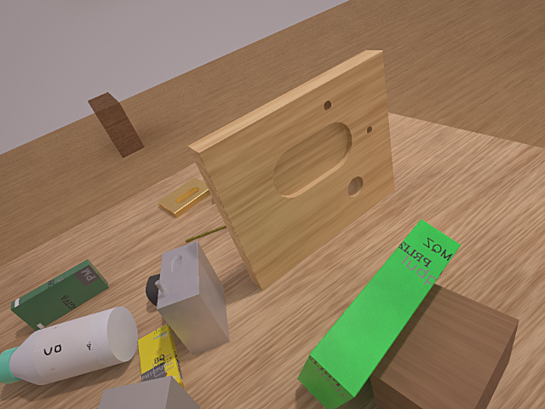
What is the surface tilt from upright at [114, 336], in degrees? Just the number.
0
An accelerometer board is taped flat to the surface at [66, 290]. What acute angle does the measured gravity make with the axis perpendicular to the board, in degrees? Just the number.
90
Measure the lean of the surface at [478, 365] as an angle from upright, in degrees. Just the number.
90
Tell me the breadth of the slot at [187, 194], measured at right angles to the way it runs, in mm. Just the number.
20
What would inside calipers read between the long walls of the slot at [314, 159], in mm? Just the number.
48
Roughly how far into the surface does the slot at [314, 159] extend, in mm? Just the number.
6
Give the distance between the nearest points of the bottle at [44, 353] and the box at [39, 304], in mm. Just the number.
47
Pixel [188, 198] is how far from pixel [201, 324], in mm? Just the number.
252
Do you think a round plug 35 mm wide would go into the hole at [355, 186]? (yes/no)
No
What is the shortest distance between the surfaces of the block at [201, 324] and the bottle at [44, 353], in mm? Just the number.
54
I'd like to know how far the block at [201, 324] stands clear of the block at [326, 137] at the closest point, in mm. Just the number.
31
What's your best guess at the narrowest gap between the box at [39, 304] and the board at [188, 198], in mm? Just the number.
121
